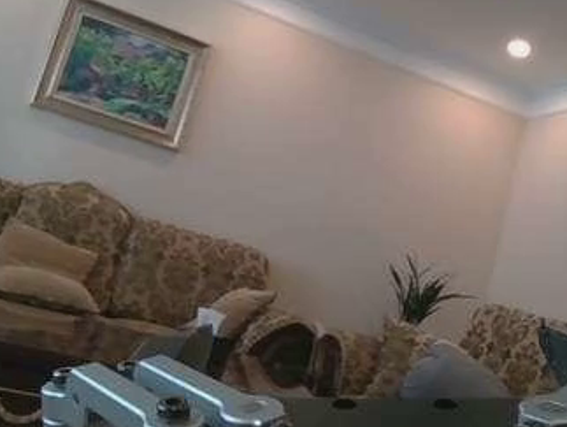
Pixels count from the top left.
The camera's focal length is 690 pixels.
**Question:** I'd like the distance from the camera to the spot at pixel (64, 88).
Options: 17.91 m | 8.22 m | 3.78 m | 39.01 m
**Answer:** 3.78 m

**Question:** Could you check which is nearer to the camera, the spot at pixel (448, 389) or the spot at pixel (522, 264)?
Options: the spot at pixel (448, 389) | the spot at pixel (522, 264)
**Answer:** the spot at pixel (448, 389)

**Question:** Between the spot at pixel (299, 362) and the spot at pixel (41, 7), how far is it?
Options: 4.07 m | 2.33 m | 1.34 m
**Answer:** 2.33 m

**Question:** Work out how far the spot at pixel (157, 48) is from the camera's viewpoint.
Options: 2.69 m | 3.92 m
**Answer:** 3.92 m

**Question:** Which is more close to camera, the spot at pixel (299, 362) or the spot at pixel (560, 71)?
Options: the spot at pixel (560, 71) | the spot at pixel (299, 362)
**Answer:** the spot at pixel (299, 362)

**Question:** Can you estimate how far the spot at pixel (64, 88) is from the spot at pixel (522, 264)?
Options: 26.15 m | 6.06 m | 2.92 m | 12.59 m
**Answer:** 2.92 m

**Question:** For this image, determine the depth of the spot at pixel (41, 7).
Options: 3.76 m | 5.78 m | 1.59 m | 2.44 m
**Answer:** 3.76 m

